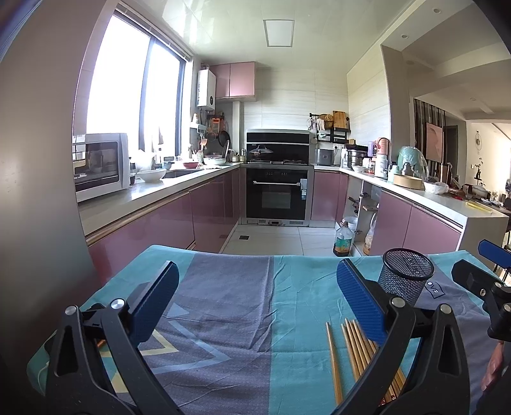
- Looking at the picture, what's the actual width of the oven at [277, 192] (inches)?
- 34.5 inches
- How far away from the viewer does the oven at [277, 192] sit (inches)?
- 95.4 inches
